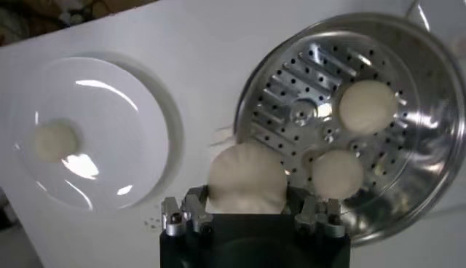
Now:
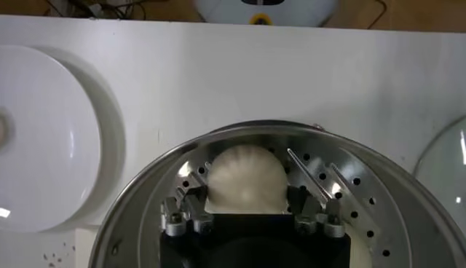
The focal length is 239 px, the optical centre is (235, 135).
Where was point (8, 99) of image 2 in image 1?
[68, 109]
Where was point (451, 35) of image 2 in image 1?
out of view
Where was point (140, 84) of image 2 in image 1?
[176, 56]
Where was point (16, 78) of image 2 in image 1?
[68, 88]
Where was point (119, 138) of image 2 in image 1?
[173, 106]
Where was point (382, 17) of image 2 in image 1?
out of view
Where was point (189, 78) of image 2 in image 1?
[214, 37]
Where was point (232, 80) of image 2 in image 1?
[248, 27]
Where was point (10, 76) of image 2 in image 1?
[63, 89]
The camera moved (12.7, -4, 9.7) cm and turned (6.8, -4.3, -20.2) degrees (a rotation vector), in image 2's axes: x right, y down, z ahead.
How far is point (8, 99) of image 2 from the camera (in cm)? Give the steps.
In image 1: (68, 109)
Lens distortion: small
Without the rotation = (68, 109) rotated by (-6.8, 4.3, 20.2) degrees = (109, 88)
Parallax in x = 109 - 8 = 101 px
Pixels from centre = 109 - 235 = -126 px
Depth = (focal length · move right - pixels from centre · move ahead) / parallax = (239 · 12.7 - (-126) · 9.7) / 101 = (3035.3 - (-1222.2)) / 101 = 4257.5 / 101 = 42.2 cm
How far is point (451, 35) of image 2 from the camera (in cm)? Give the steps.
In image 1: out of view, so can't triangulate
Depth by eye ≈ 35.2 cm
